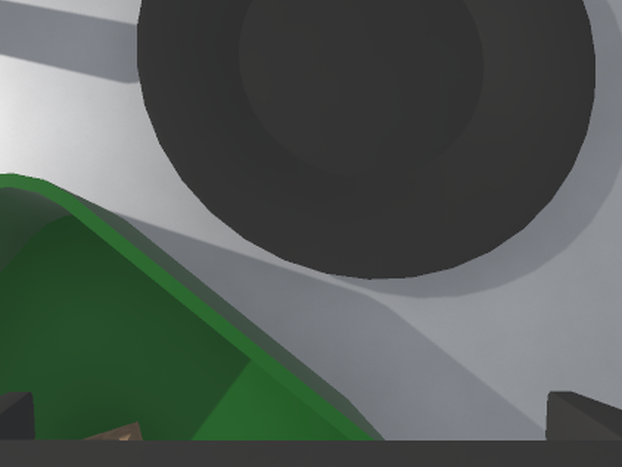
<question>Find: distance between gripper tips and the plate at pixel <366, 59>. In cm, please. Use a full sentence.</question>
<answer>The separation between the fingertips and the plate at pixel <366, 59> measures 16.6 cm.</answer>
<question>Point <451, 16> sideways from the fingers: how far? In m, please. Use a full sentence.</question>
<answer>In the left-right direction, point <451, 16> is displaced from the claw by 0.077 m to the right.</answer>
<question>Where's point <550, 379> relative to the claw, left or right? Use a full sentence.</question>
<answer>To reach point <550, 379>, the hand has to go right.</answer>
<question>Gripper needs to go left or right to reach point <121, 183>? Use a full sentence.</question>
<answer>In the photo, point <121, 183> is found to the left of the gripper.</answer>
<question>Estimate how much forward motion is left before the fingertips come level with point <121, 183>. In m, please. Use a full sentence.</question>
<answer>Looking down the gripper's axis, the fingertips are behind point <121, 183> by 0.123 m.</answer>
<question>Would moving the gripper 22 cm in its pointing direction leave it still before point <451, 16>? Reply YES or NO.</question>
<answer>NO</answer>
